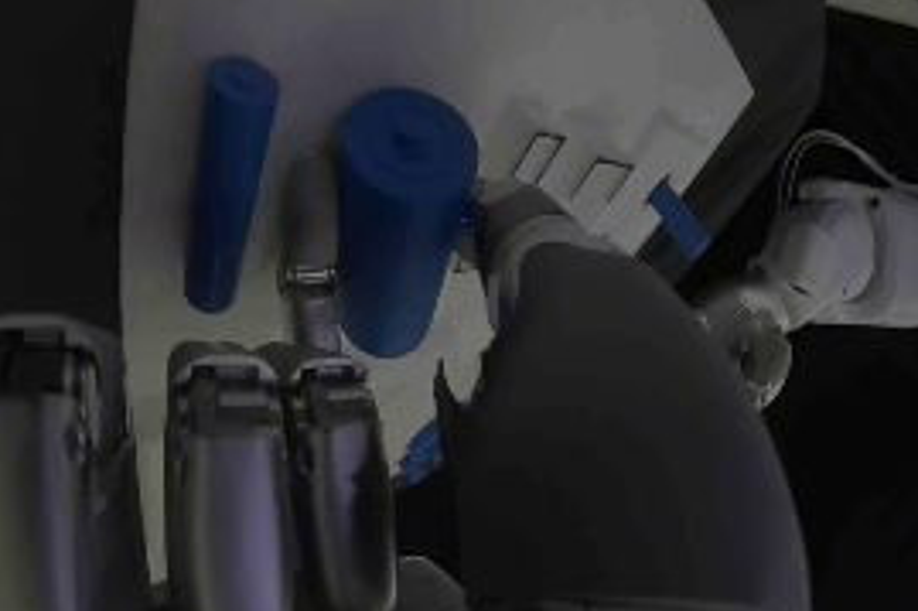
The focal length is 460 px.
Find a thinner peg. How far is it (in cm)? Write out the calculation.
Location: (230, 186)
Endpoints: (204, 312), (247, 60)
Size in the image = sqrt((247 - 204)**2 + (312 - 60)**2) = 256 px
Actual size ~ 4.9 cm
Depth = focal length * actual size / size in the image = 460 * 4.9 / 256 = 8.8 cm
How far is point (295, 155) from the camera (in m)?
0.102
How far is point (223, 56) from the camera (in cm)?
7.7
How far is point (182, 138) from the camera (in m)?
0.084
